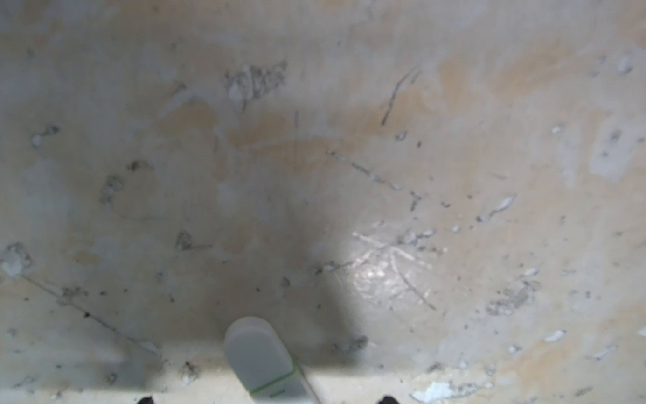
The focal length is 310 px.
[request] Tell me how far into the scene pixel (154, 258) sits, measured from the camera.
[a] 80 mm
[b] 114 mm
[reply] a
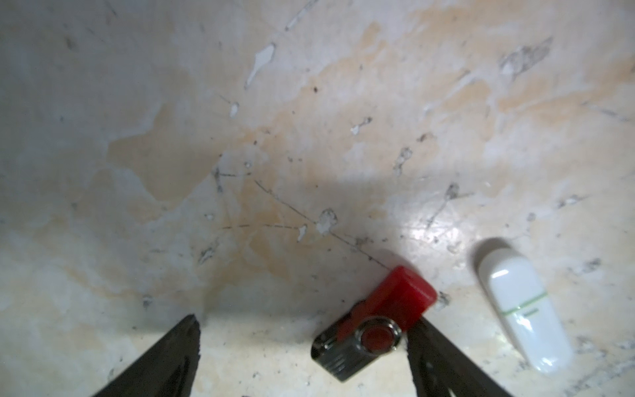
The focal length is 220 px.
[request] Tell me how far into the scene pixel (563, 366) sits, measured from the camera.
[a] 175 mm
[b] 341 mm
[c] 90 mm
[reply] c
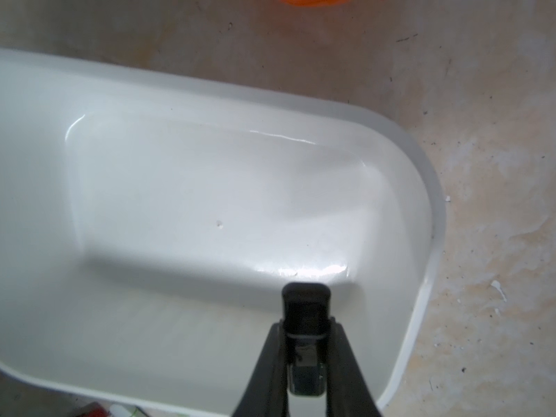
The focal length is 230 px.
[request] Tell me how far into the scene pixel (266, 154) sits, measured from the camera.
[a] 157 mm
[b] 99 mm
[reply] a
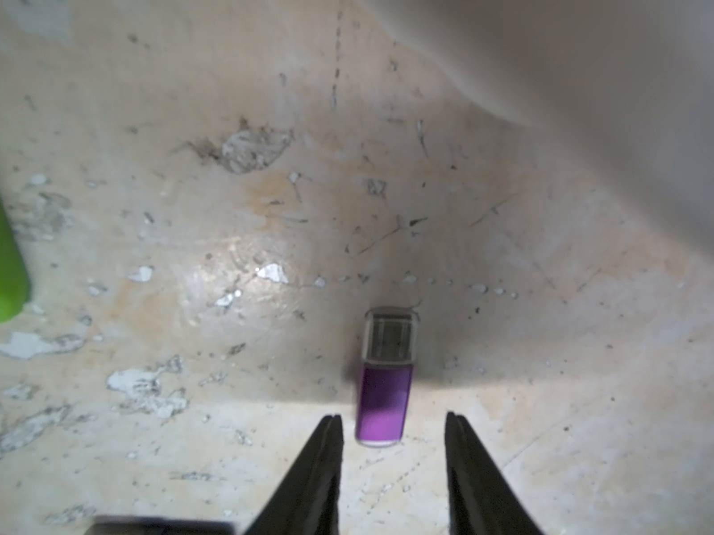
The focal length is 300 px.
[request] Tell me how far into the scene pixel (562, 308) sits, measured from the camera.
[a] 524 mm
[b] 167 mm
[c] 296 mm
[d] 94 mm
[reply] d
